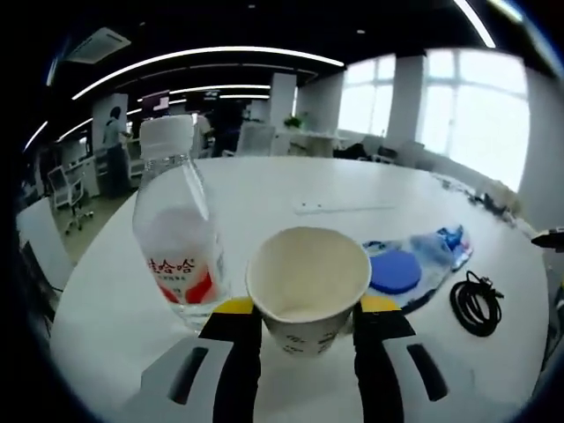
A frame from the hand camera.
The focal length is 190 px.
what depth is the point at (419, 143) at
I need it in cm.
about 168.5cm
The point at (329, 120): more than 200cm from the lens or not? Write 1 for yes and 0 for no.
1
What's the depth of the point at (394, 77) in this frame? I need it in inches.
about 89.7in
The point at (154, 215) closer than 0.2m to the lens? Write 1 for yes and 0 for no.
1
